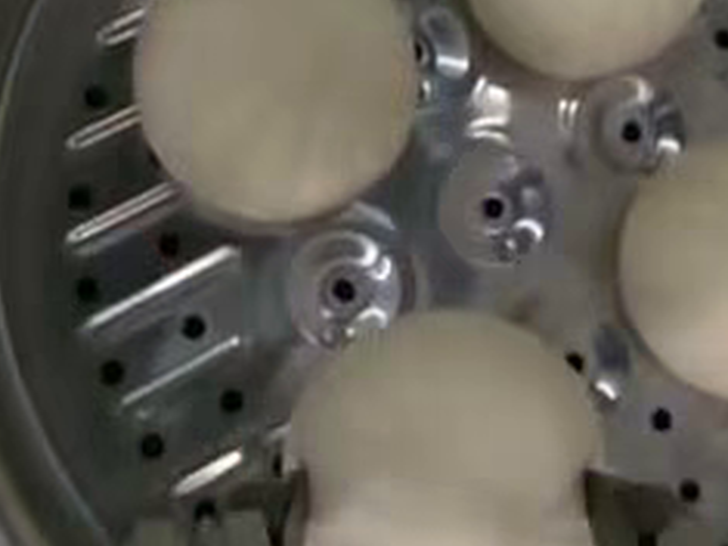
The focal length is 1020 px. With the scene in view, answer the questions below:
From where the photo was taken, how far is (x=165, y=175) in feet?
0.927

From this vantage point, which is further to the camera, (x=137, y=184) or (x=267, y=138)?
(x=137, y=184)

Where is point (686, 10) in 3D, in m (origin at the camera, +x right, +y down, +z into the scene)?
(0.091, -0.074, 0.280)

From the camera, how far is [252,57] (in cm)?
24.6

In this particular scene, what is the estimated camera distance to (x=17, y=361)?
26.0cm

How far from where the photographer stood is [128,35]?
28.6 centimetres

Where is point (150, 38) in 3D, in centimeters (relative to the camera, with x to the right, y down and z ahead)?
(-5.4, -5.9, 25.7)

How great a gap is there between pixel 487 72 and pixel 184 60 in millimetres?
94

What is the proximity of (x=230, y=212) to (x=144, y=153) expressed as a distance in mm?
38

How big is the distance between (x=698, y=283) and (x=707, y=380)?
0.029 m

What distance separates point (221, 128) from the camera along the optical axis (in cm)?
24.8

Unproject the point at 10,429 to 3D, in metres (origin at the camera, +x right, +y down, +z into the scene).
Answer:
(-0.080, 0.035, 0.233)

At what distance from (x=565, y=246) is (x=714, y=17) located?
8.9 centimetres

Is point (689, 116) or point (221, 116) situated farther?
point (689, 116)

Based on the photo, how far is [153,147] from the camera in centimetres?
28.3

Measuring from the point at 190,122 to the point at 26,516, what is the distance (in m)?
0.100

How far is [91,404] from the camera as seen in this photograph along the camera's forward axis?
27.1 centimetres

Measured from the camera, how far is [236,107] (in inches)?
9.71

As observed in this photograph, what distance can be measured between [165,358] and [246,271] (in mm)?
32

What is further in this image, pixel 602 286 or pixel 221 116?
pixel 602 286

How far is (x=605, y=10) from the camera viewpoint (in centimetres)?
27.2
